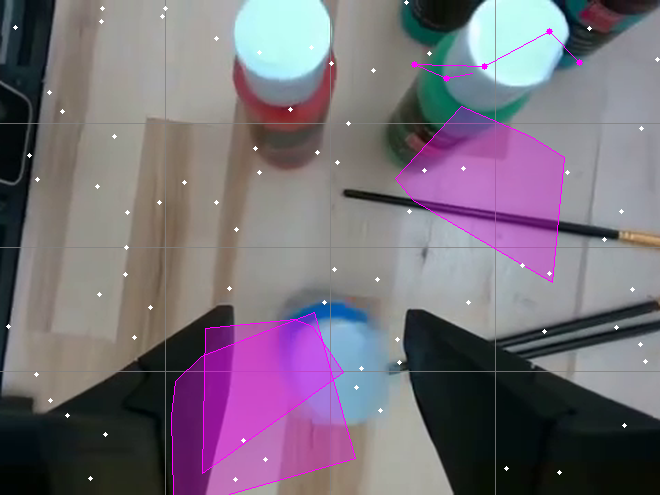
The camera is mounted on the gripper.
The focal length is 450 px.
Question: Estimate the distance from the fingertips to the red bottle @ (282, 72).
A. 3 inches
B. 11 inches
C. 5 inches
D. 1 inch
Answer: A

